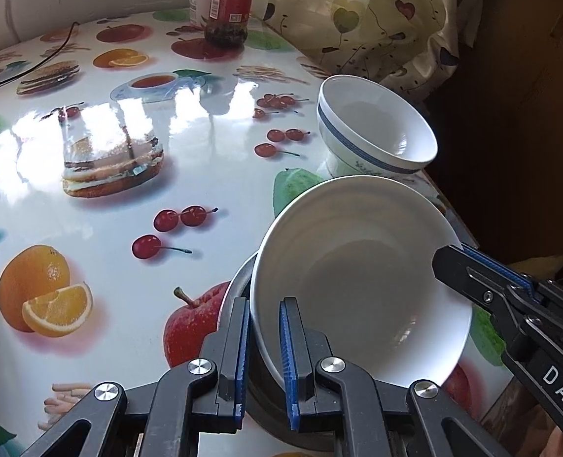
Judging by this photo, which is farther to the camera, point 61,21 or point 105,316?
point 61,21

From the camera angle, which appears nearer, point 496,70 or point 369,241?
point 369,241

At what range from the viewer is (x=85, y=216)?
7.60 inches

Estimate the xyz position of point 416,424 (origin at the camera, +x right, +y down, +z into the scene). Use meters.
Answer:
(0.034, 0.048, 0.057)

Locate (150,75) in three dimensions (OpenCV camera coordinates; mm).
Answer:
(-155, -186, 308)

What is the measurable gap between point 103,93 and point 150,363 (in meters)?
0.289

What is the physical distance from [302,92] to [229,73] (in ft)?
0.308

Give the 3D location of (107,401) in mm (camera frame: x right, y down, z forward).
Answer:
(-43, 44, 57)

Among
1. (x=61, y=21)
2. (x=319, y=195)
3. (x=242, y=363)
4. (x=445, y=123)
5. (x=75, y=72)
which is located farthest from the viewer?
(x=445, y=123)

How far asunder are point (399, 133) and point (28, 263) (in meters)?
0.332

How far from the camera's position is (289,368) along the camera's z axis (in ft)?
0.262

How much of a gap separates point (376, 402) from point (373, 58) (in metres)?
0.626

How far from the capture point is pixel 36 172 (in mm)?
200

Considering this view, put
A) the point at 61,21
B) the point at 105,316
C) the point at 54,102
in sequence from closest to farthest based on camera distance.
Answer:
the point at 105,316 < the point at 54,102 < the point at 61,21

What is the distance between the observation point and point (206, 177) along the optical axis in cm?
24.1

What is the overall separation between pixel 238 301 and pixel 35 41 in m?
0.595

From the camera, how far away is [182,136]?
10.25 inches

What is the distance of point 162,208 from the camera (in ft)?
0.705

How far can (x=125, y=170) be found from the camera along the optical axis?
22.5cm

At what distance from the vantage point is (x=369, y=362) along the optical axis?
14.3 cm

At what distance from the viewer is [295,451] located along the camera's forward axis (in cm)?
14.6

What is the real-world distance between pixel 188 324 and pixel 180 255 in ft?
0.161

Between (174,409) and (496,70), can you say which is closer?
(174,409)
